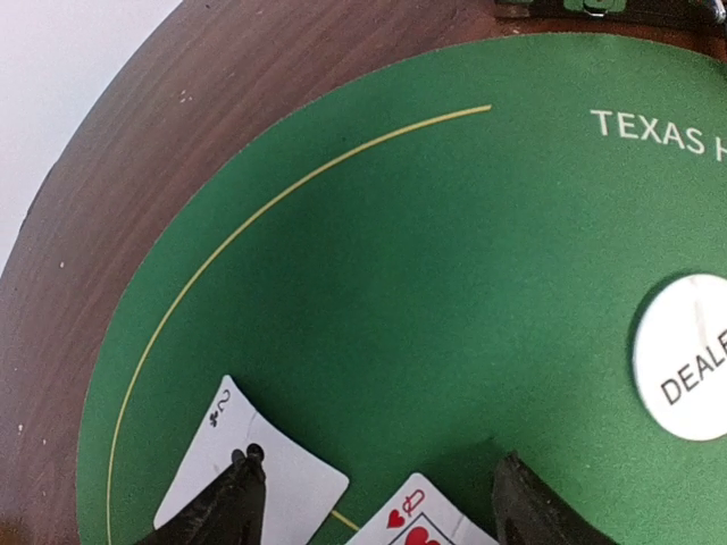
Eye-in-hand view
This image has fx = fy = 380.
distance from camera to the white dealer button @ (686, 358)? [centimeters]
Around 8.1 centimeters.
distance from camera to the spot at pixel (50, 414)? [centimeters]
Around 17.8 centimeters.
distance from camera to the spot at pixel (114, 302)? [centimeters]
Around 17.0 centimeters.
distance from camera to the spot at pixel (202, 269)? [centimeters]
Around 14.7 centimeters.
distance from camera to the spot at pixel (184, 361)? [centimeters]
Around 14.0 centimeters.
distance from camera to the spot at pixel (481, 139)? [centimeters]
Around 11.9 centimeters.
